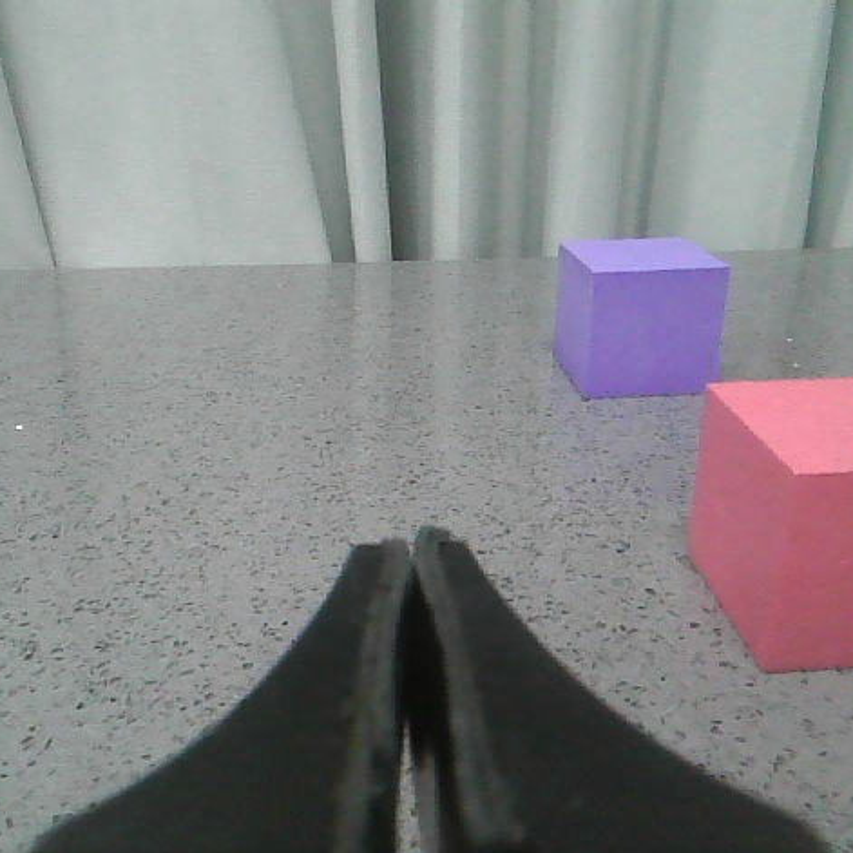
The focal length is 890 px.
Prompt: If the camera moved only as far as the purple cube at (642, 299) is away, would it still fall short of the pink-red cube at (837, 529)?
Response: no

Prompt: Suppose the photo fades out column by column, beginning on the left. Is the pink-red cube at (837, 529) gone before the middle of the picture?
Response: no

Prompt: If the camera were level and pointing due south, would the purple cube at (642, 299) be toward the west or east?
Response: west

